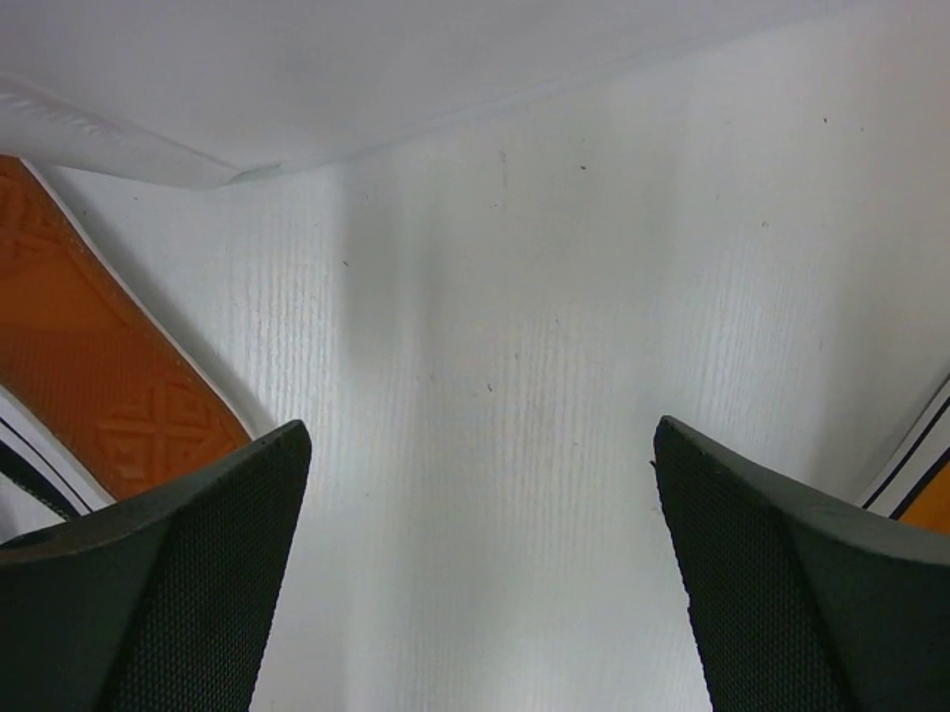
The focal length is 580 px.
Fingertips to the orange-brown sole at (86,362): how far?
15.6 centimeters.
